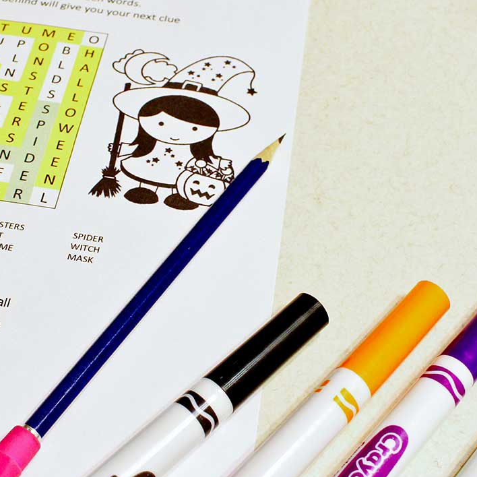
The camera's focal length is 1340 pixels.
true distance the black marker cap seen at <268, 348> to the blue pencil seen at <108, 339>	48 millimetres.
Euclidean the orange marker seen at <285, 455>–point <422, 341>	67 millimetres.
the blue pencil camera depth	403 millimetres.
